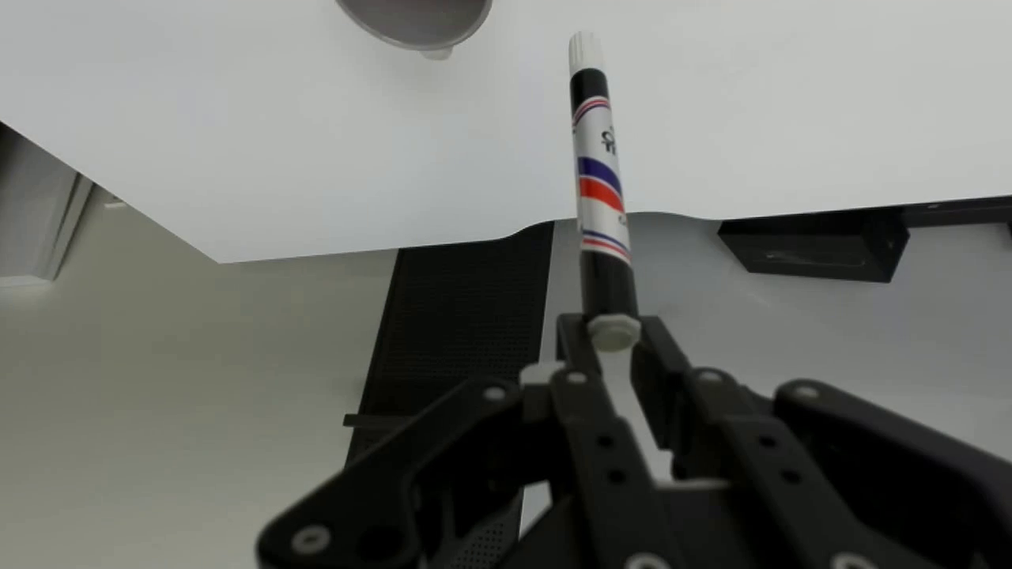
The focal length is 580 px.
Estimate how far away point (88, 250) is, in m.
1.56
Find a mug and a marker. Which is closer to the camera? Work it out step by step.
Mug: pixel (420, 24), depth ~ 30.7 cm
Marker: pixel (609, 313), depth ~ 16.0 cm
Depths: 16.0 < 30.7
Closer to the camera: marker
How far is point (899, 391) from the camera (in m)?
0.79
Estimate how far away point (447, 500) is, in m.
0.11
